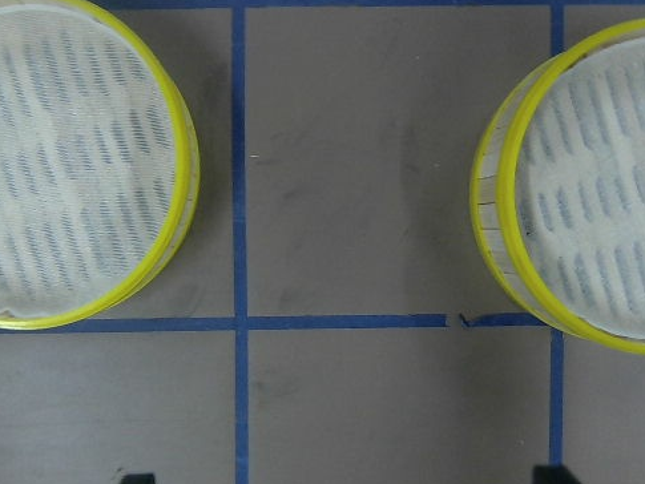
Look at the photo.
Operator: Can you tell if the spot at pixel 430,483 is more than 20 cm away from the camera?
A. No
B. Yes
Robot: B
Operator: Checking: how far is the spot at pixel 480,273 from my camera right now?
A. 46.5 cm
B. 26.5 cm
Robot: A
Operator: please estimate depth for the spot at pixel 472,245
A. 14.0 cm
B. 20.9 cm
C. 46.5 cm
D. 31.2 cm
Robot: C
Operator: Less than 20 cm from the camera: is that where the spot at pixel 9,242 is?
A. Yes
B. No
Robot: B
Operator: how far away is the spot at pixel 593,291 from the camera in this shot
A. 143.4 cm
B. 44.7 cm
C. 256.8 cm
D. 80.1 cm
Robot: B
